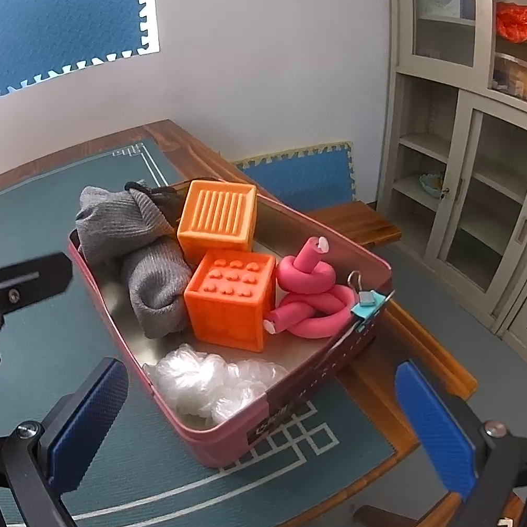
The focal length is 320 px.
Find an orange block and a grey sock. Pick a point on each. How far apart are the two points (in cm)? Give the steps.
Orange block: pixel (231, 291), depth ≈ 20.9 cm
Grey sock: pixel (155, 272), depth ≈ 21.7 cm
Gap in the image plane ≈ 5.6 cm
Depth gap = 21.7 − 20.9 = 0.8 cm
Total distance = √(gap in the image plane² + depth gap²) = √(5.6² + 0.8²) = 5.7 cm
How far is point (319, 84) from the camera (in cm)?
102.8
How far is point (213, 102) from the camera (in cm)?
91.1
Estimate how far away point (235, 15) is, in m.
0.759
